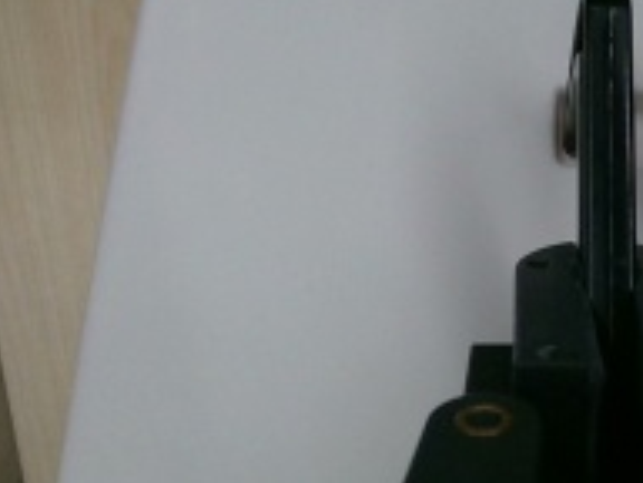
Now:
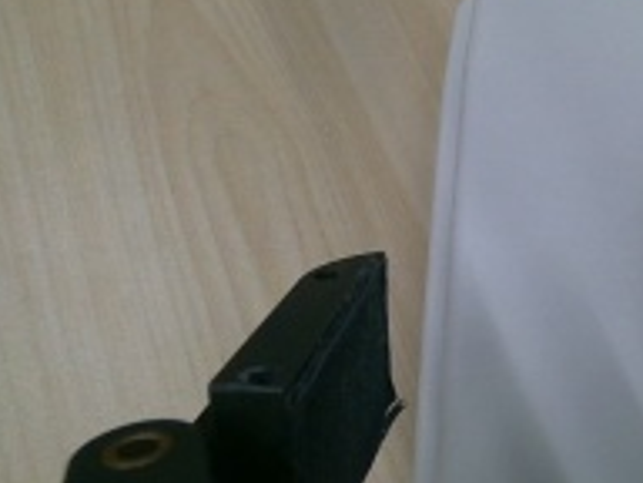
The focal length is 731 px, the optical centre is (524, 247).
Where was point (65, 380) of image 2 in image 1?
[63, 374]
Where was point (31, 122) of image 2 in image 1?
[49, 207]
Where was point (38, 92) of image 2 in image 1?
[54, 186]
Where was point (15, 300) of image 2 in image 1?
[35, 323]
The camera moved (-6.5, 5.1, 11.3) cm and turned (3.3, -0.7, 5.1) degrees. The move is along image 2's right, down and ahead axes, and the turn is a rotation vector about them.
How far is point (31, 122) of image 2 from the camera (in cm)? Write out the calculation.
In image 1: (49, 207)
Lens distortion: small
Corrected for the turn = (49, 207) rotated by (-3.3, 0.7, -5.1) degrees = (62, 291)
Shift in y = 291 - 122 = 169 px
Pixels from centre = 291 - 247 = 44 px
Depth = (focal length × move down - pixels from centre × move ahead) / shift = (731 × 5.1 - 44 × 11.3) / 169 = (3728.1 - 497.2) / 169 = 3230.9 / 169 = 19.1 cm
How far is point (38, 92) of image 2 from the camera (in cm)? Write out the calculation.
In image 1: (54, 186)
Lens distortion: small
Corrected for the turn = (54, 186) rotated by (-3.3, 0.7, -5.1) degrees = (66, 270)
Shift in y = 270 - 92 = 178 px
Pixels from centre = 270 - 247 = 23 px
Depth = (focal length × move down - pixels from centre × move ahead) / shift = (731 × 5.1 - 23 × 11.3) / 178 = (3728.1 - 259.9) / 178 = 3468.2 / 178 = 19.5 cm
